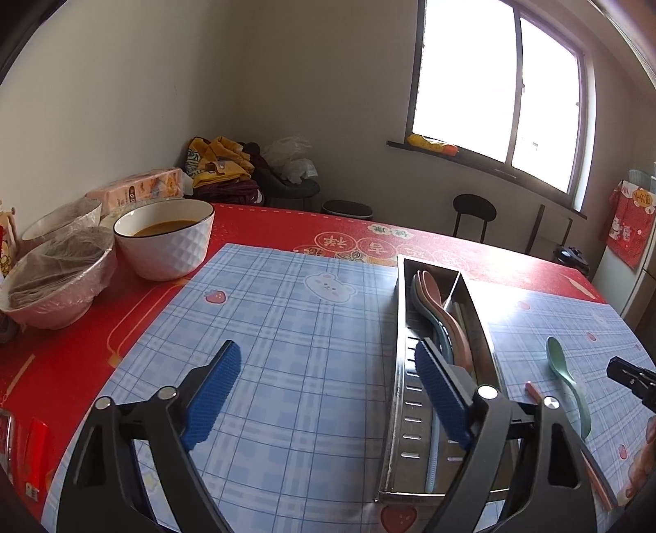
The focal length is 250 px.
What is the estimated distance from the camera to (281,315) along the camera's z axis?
0.839 feet

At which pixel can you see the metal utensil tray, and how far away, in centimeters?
(400, 328), 19.9 centimeters

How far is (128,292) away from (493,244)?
1581 millimetres

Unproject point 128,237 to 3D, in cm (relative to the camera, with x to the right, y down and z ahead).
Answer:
(-21.9, -3.9, 21.6)

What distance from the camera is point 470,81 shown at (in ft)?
3.050

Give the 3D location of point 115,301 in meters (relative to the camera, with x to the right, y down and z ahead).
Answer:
(-0.255, 0.035, 0.227)

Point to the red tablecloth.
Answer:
[82,328]

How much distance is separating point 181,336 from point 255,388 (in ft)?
0.305

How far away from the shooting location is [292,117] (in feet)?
3.414

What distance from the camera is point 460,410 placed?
6.4cm

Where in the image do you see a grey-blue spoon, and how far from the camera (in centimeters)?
(436, 324), 23.6 centimeters

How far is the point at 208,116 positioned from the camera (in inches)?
31.92

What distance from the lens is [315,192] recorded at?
107.0 cm

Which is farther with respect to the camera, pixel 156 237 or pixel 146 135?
pixel 146 135

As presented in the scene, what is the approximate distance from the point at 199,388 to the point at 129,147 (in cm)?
74.7

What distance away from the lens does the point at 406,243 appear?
0.470 metres

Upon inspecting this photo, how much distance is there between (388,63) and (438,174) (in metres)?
0.620

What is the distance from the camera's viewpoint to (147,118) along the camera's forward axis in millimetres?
498

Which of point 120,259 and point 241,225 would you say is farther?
point 241,225

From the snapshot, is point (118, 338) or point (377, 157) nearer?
point (118, 338)
